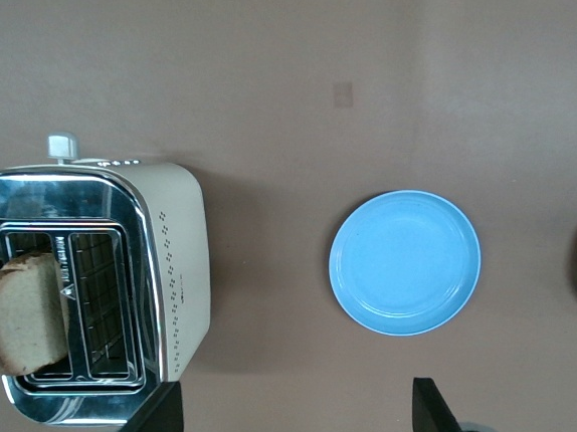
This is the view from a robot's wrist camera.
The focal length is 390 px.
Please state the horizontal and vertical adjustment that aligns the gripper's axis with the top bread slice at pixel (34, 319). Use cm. 24.2 cm to the left / 2.1 cm down.
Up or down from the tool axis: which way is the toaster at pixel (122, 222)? Up.
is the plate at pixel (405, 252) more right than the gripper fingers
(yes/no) Yes.
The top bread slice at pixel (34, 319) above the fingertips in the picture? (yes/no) Yes.
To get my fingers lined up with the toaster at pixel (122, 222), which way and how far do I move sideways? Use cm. 16.0 cm to the left.
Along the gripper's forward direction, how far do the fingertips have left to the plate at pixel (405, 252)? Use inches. 14.1 in.
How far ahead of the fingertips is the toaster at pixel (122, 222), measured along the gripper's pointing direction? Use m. 0.167 m.
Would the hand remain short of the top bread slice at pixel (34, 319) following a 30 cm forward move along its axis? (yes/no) No.
